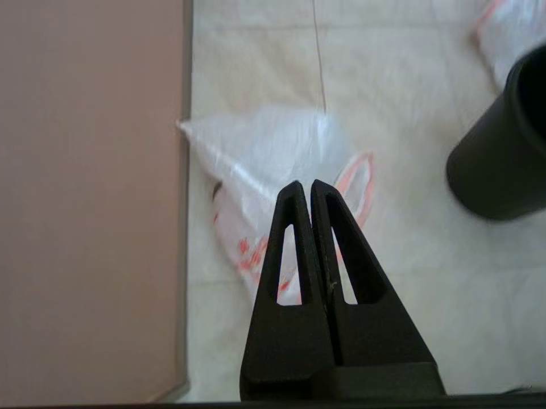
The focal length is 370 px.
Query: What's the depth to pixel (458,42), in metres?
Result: ~0.934 metres
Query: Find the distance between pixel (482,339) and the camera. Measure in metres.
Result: ~0.679 metres
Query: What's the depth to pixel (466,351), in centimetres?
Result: ~67.2 centimetres
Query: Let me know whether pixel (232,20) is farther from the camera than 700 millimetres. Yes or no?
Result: yes
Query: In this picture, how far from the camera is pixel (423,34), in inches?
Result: ~37.0 inches
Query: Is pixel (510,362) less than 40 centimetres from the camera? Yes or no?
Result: no
